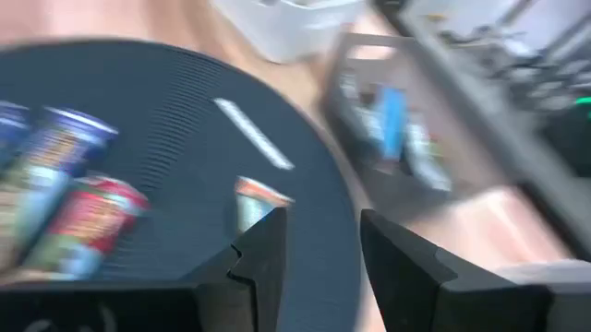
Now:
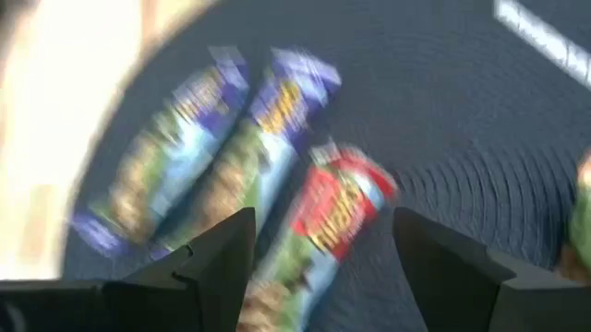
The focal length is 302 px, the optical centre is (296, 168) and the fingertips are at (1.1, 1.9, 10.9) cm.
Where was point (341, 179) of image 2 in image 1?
[104, 197]
